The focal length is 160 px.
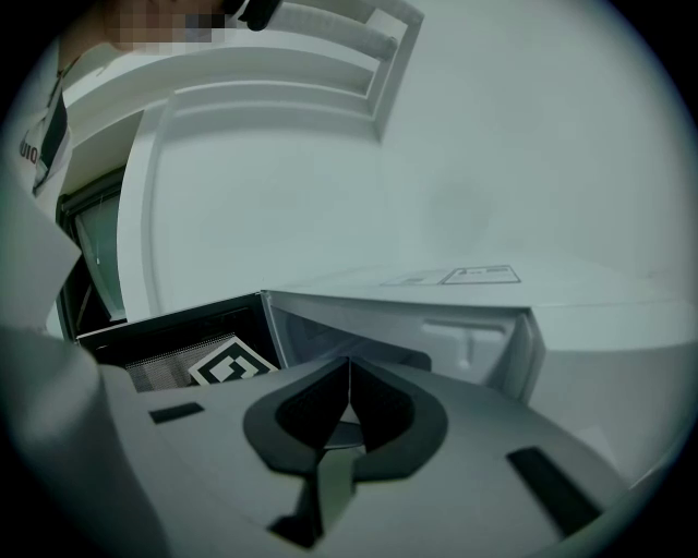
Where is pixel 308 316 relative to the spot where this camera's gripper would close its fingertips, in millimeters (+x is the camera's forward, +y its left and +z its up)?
(60, 37, 11)

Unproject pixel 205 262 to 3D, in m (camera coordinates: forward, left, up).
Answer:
(0.400, 0.431, 0.042)

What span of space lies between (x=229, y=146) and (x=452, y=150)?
2.566ft

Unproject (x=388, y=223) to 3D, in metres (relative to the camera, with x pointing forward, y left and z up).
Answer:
(0.712, -0.175, 0.235)

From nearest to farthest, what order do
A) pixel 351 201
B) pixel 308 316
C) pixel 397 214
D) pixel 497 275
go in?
pixel 497 275
pixel 308 316
pixel 351 201
pixel 397 214

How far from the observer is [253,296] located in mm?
274

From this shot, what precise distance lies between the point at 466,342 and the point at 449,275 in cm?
6.5

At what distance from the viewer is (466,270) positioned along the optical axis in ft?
0.384

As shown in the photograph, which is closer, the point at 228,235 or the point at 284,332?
the point at 284,332

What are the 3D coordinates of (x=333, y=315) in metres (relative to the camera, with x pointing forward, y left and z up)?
(0.132, 0.013, -0.032)

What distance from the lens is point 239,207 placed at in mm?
446

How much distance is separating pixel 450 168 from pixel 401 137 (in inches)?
11.74

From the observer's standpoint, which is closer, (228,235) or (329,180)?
(228,235)

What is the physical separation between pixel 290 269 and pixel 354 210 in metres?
0.342

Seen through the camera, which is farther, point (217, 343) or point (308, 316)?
point (217, 343)

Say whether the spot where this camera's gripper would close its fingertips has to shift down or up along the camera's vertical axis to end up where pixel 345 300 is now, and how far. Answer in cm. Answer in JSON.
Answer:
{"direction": "up", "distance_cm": 3.6}

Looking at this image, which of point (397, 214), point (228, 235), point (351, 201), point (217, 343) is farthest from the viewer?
point (397, 214)

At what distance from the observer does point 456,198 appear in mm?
487

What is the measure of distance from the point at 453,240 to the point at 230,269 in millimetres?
752

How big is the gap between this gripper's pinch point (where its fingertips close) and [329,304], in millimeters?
40

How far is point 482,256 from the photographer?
456 mm

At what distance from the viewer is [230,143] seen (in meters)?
0.414

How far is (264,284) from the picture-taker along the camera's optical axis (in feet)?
1.582

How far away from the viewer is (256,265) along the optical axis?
473 millimetres

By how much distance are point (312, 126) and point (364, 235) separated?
0.532 meters

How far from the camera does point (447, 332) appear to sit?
0.068 metres

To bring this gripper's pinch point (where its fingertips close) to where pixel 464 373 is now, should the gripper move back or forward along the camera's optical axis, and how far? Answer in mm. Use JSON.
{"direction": "back", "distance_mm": 43}
